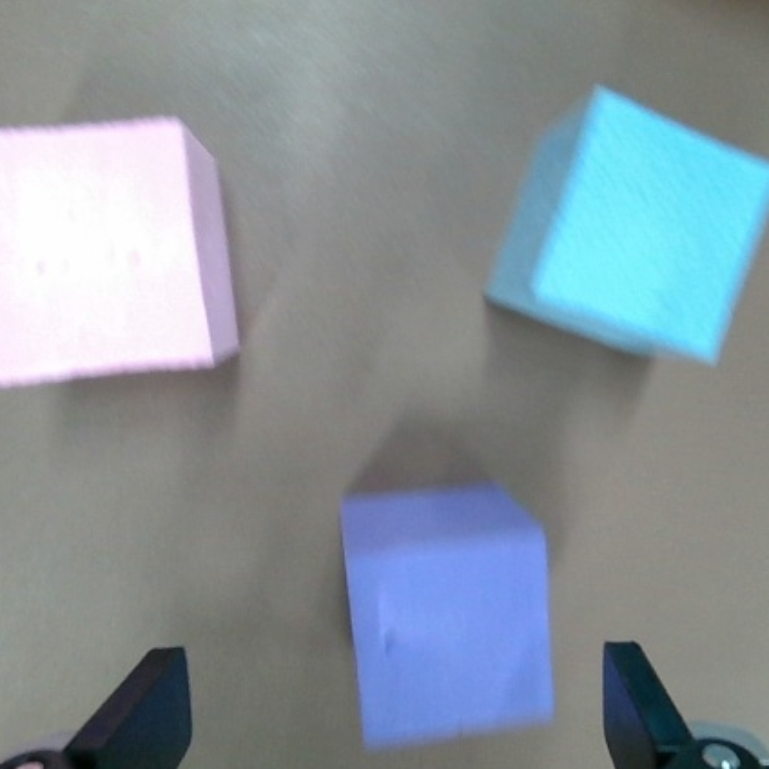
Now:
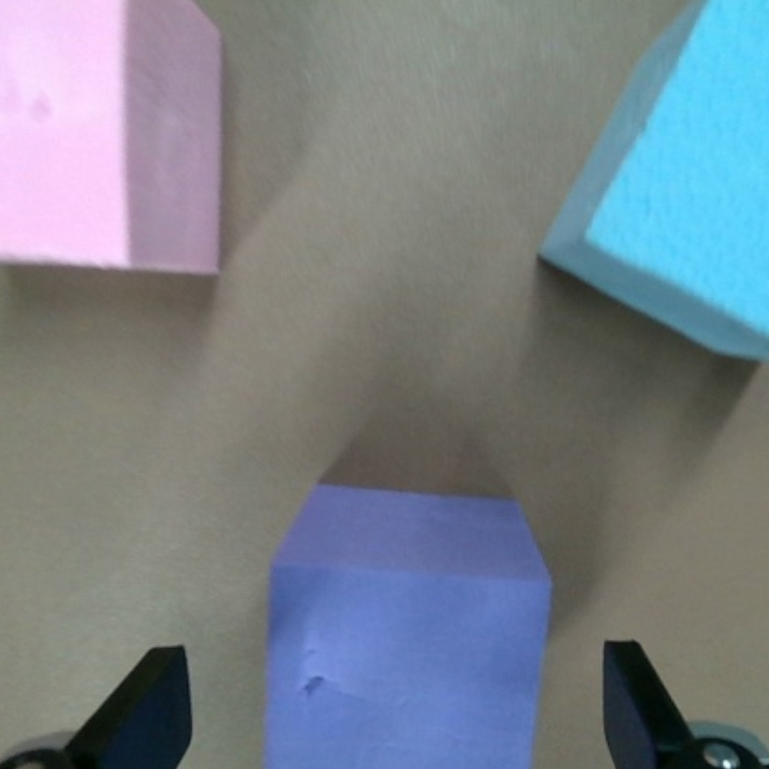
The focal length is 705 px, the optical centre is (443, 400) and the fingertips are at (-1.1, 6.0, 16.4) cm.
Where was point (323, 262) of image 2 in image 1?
[321, 326]
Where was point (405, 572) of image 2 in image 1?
[439, 549]
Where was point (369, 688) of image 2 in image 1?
[428, 636]
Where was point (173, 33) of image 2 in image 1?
[203, 179]
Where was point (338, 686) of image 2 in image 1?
[407, 639]
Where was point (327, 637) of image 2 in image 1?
[394, 606]
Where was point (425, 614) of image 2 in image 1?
[459, 576]
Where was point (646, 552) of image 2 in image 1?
[597, 504]
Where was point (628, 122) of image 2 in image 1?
[541, 200]
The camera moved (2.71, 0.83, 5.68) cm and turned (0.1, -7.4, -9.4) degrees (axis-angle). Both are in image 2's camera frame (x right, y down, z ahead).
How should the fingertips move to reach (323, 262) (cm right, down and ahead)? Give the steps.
Same point in image 1: (321, 326)
Lens distortion: small
Corrected for the turn = (321, 326) rotated by (-0.1, 7.4, 9.4) degrees = (426, 317)
Disparity in x = 426 - 323 = 103 px
Pixels from centre = 426 - 443 = -17 px
Depth = (focal length × move right - pixels from centre × move ahead) / disparity = (705 × 2.71 - (-17) × 5.68) / 103 = (1910.55 - (-96.56)) / 103 = 2007.11 / 103 = 19.5 cm
Right of the camera = (x - centre x) × depth / focal length = (323 - 443) × 19.5 / 705 = -3.3 cm
Down from the camera = (y - centre y) × depth / focal length = (262 - 400) × 19.5 / 705 = -3.8 cm
From the fingertips = (right, down, depth) - fingertips = (-3.3, -3.8, 19.5) - (-1.1, 6.0, 16.4) = (-2.2, -9.8, 3.1) cm
If I closed now, would that point be between the fingertips? no
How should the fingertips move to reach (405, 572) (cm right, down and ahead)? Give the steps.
Same point in image 1: (439, 549)
Lens distortion: small
Corrected for the turn = (439, 549) rotated by (-0.1, 7.4, 9.4) degrees = (505, 556)
Disparity in x = 505 - 405 = 100 px
Pixels from centre = 505 - 443 = 62 px
Depth = (focal length × move right - pixels from centre × move ahead) / disparity = (705 × 2.71 - 62 × 5.68) / 100 = (1910.55 - 352.16) / 100 = 1558.39 / 100 = 15.6 cm
Right of the camera = (x - centre x) × depth / focal length = (405 - 443) × 15.6 / 705 = -0.8 cm
Down from the camera = (y - centre y) × depth / focal length = (572 - 400) × 15.6 / 705 = 3.8 cm
From the fingertips = (right, down, depth) - fingertips = (-0.8, 3.8, 15.6) - (-1.1, 6.0, 16.4) = (0.3, -2.2, -0.8) cm
If I closed now, would that point be between the fingertips? no
